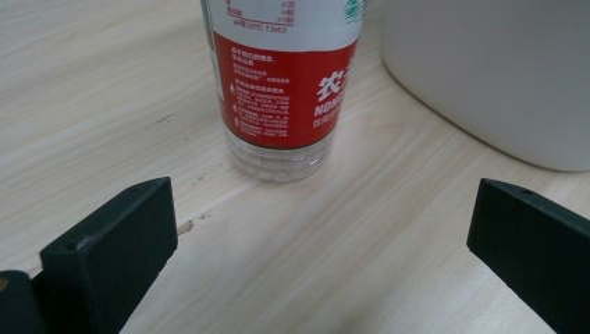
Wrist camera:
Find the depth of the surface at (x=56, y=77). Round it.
23 cm
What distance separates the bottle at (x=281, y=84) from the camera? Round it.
12 cm
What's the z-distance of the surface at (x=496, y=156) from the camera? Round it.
19 cm
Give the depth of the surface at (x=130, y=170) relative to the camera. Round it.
18 cm
